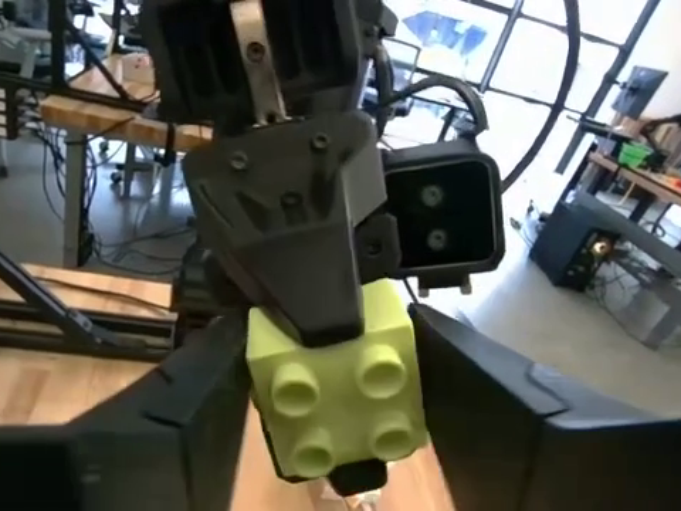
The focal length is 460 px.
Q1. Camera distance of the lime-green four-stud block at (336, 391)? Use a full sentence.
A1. The range from the camera to the lime-green four-stud block at (336, 391) is 8.9 cm.

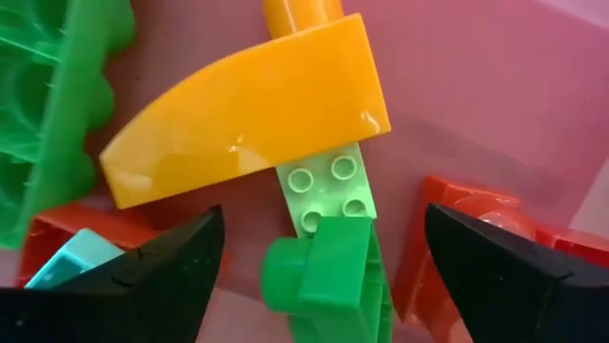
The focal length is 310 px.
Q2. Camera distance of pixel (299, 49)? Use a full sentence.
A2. The range from the camera to pixel (299, 49) is 9.5 cm.

